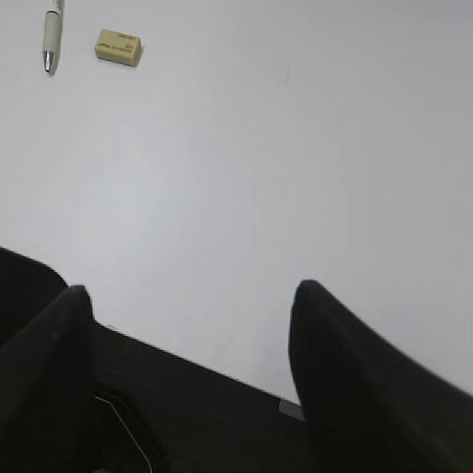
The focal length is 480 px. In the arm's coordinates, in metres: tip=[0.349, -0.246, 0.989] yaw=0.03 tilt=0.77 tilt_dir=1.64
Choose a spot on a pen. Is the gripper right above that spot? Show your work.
Pen: at (53, 22)
Going straight down, the gripper lands at: (202, 364)
Error right in the image ≈ -0.113 m
Error up in the image ≈ 0.266 m
Image right, in the arm's axes = (cos(yaw), sin(yaw)) = (cos(0.03), sin(0.03)) = (1.000, 0.030)
Image up, in the arm's axes = (-sin(yaw), cos(yaw)) = (-0.030, 1.000)
Move = error right · image right + error up · image up = -0.113 · (1.000, 0.030) + 0.266 · (-0.030, 1.000) = (-0.121, 0.263) m
Target = tip + move = (0.349, -0.246) + (-0.121, 0.263) = (0.228, 0.017) m
Length of the move = √((-0.121)² + 0.263²) = 0.289 m
Lined up (within 0.02 m)? 0.289 ≥ 0.02, so no
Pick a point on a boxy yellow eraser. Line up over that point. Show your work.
Boxy yellow eraser: at (119, 48)
Going straight down, the gripper lands at: (202, 364)
Error right in the image ≈ -0.059 m
Error up in the image ≈ 0.237 m
Image right, in the arm's axes = (cos(yaw), sin(yaw)) = (cos(0.03), sin(0.03)) = (1.000, 0.030)
Image up, in the arm's axes = (-sin(yaw), cos(yaw)) = (-0.030, 1.000)
Move = error right · image right + error up · image up = -0.059 · (1.000, 0.030) + 0.237 · (-0.030, 1.000) = (-0.066, 0.235) m
Target = tip + move = (0.349, -0.246) + (-0.066, 0.235) = (0.283, -0.011) m
Length of the move = √((-0.066)² + 0.235²) = 0.244 m
Already lined up (within 0.02 m)? 0.244 ≥ 0.02, so no
